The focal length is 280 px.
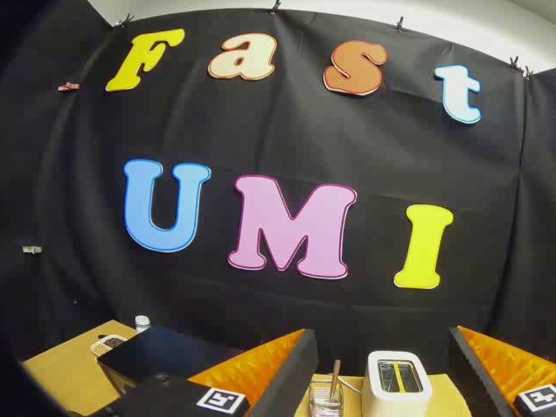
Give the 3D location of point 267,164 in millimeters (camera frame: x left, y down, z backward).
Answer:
(37, -151, -864)

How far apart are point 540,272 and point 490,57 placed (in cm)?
103.5

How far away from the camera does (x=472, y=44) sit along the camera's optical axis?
2.763 feet

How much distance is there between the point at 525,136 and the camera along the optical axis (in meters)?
0.776

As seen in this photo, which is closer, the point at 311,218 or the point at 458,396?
the point at 458,396

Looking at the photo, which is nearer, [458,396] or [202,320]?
[458,396]

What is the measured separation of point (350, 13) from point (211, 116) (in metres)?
0.727

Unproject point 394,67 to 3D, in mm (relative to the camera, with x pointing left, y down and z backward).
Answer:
(-358, -576, -828)

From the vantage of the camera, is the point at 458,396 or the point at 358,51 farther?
the point at 358,51

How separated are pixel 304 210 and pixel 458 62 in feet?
2.875

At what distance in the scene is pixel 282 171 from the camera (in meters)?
0.858

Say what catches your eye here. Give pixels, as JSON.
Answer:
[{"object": "oven", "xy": [157, 353]}]

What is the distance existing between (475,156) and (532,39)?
1079 millimetres

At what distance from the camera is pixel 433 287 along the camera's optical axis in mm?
798

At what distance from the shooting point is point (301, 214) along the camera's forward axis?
848 mm

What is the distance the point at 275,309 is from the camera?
0.853 metres

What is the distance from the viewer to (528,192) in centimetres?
74.5

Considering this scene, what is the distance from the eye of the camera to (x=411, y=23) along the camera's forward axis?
871 mm
